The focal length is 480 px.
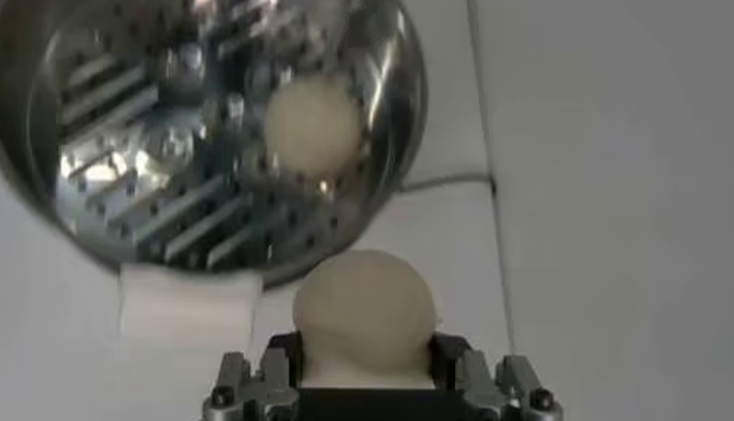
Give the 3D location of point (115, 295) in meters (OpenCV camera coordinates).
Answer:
(-0.256, 0.086, 0.470)

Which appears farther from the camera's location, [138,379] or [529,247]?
[529,247]

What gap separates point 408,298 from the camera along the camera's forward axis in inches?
8.74

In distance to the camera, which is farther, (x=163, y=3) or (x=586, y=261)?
(x=586, y=261)

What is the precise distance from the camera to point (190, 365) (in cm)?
46.6

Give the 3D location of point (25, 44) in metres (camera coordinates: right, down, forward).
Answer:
(-0.251, -0.122, 0.342)

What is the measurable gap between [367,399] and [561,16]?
0.585m

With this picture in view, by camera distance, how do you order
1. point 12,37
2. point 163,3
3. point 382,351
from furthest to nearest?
1. point 163,3
2. point 12,37
3. point 382,351

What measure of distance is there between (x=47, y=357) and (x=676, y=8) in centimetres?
83.9

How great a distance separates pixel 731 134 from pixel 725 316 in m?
0.228

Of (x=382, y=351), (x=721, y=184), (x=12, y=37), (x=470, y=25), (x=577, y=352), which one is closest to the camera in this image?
(x=382, y=351)

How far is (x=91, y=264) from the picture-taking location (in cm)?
47.5

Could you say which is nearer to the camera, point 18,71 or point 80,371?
point 18,71

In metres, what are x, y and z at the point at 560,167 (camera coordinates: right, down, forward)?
(0.214, -0.047, 0.549)

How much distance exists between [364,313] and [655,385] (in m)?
0.410

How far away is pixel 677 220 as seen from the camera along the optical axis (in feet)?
1.806

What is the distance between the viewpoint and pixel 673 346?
49.8cm

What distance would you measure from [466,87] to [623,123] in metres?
0.198

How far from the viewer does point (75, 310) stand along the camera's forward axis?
45.7 centimetres

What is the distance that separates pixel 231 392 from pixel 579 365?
42.7 cm

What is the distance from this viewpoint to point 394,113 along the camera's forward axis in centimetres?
38.6

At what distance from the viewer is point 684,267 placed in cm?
53.1

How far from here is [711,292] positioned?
528 mm
